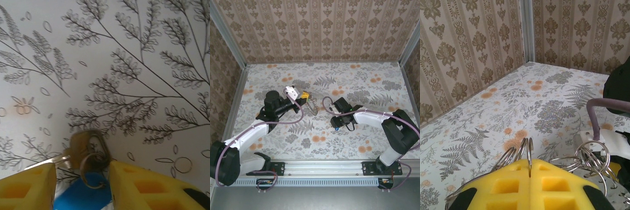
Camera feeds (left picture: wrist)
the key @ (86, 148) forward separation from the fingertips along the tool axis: 0.5 in.
